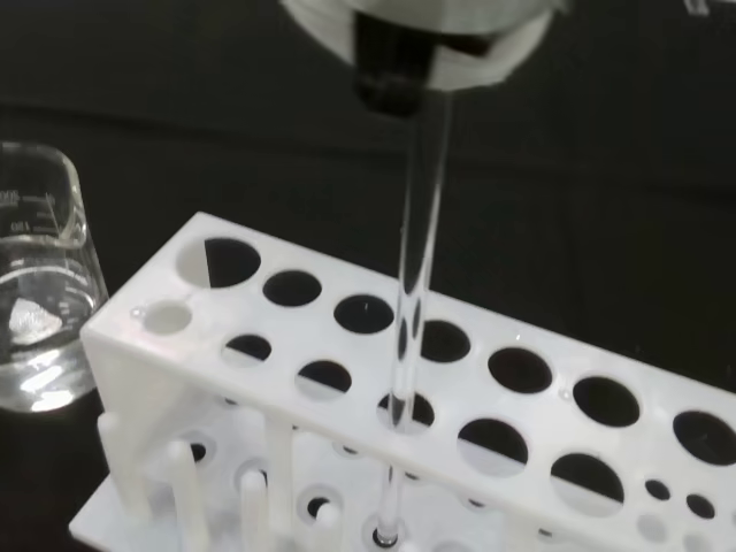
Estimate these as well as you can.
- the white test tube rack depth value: 22.5 cm
